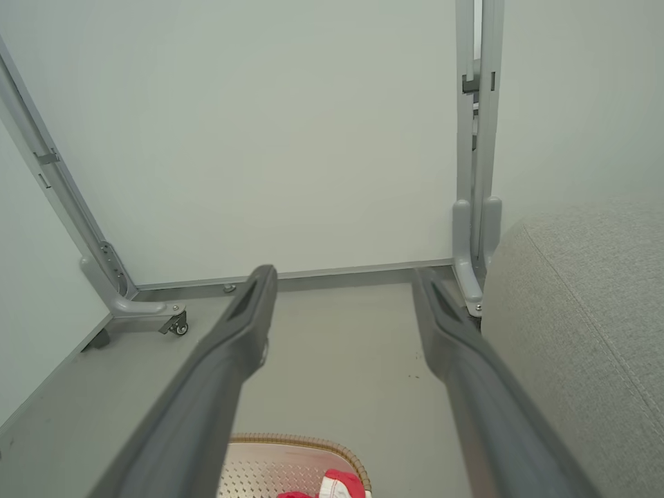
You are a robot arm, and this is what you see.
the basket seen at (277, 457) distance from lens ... 46 centimetres
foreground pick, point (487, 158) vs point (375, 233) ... point (487, 158)
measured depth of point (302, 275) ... 93 centimetres
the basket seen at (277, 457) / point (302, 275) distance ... 52 centimetres
